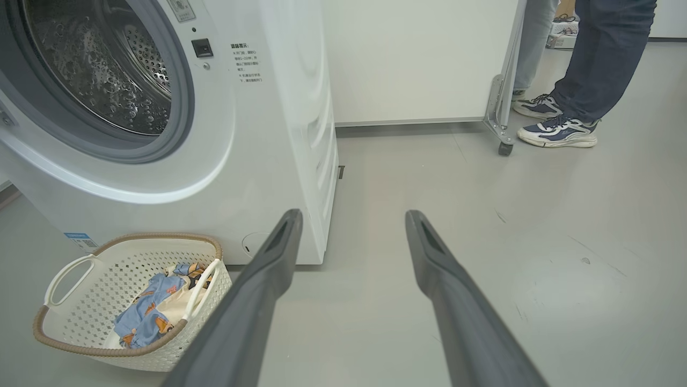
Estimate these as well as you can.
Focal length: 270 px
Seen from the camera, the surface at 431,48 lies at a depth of 83.1 cm.
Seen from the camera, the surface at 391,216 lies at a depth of 70.5 cm.
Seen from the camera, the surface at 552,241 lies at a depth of 60.0 cm.
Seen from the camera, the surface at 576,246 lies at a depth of 58.3 cm.
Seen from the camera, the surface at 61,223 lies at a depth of 52.8 cm.
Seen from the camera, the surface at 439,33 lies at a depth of 80.4 cm.
